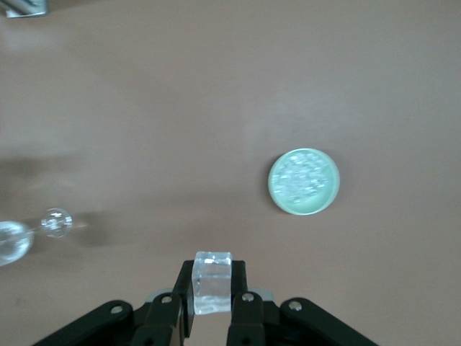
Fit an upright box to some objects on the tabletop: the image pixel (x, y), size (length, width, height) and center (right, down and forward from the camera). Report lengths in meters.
- light green bowl: [326, 194], [0.141, 0.135, 0.045], [0.151, 0.018, 0.586] m

